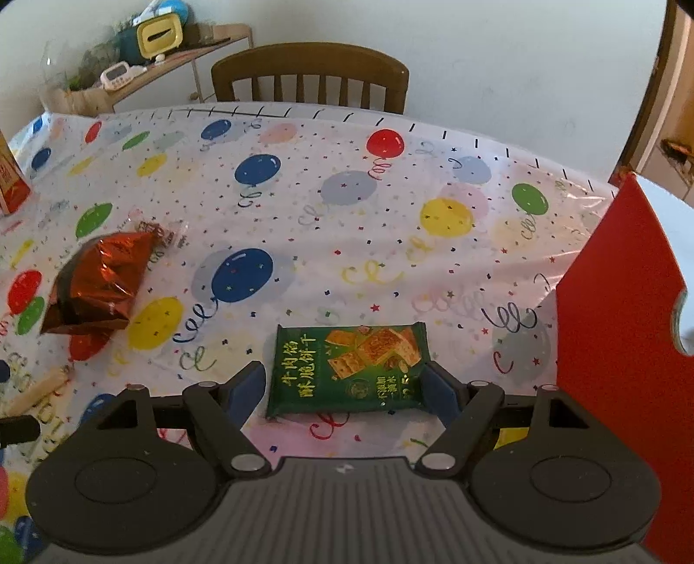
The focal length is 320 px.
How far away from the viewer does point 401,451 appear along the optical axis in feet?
0.466

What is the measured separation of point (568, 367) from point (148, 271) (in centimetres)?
28.9

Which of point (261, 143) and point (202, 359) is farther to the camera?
point (261, 143)

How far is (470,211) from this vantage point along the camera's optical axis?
0.246m

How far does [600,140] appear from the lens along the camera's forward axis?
71.5 cm

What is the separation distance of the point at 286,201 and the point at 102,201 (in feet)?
0.713

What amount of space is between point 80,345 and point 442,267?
0.262 m

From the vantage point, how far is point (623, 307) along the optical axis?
11.2cm

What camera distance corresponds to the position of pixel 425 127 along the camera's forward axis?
33.3 cm

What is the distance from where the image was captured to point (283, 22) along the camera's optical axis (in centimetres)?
74.8

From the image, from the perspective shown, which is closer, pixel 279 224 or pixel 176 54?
pixel 279 224

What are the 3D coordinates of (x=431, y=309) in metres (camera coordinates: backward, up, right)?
(-0.191, -0.012, 0.053)

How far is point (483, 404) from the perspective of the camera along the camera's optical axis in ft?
0.257

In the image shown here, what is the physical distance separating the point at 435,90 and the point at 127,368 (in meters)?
1.018

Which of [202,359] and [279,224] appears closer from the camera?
[202,359]

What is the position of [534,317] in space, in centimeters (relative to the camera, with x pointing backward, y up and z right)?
(-18.6, -1.8, 12.5)

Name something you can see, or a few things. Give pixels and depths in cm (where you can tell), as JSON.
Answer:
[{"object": "balloon-print cloth", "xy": [347, 217], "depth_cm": 24.0}, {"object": "cluttered shelf", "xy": [143, 57], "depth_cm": 60.0}, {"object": "orange carton", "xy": [11, 178]}, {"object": "green cracker packet", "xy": [351, 371], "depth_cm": 15.8}, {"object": "red box", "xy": [620, 347], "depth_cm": 10.6}, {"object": "wooden chair", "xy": [310, 59], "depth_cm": 55.4}]

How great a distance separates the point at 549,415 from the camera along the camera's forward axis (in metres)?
0.066
